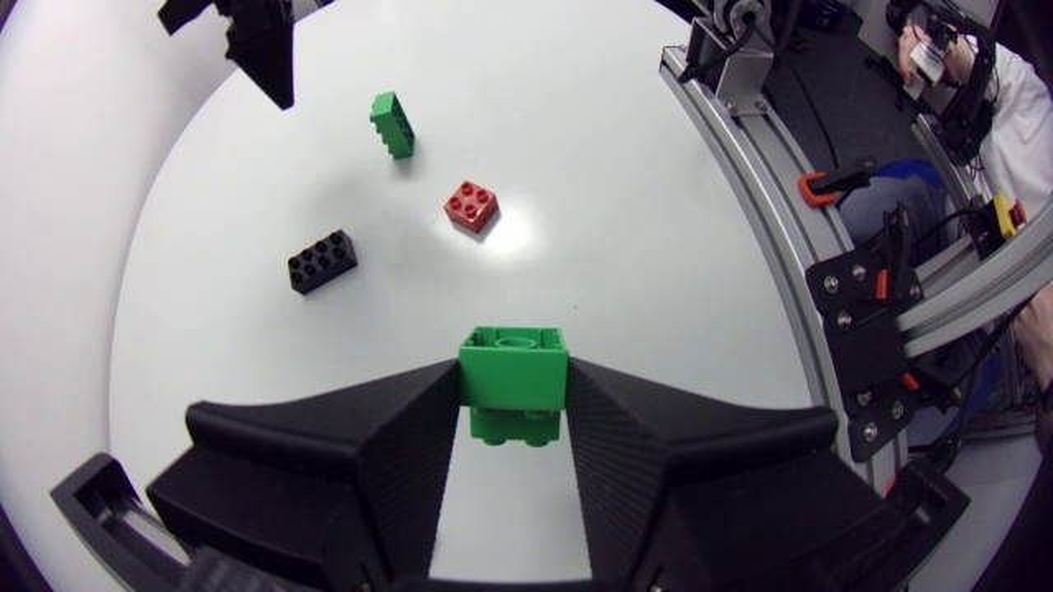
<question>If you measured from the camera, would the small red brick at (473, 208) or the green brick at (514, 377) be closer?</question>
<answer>green brick</answer>
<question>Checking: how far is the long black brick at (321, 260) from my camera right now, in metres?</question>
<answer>0.296</answer>
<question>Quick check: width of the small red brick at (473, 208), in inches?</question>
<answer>1.5</answer>
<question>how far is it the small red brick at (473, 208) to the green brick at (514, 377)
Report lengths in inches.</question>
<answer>8.2</answer>
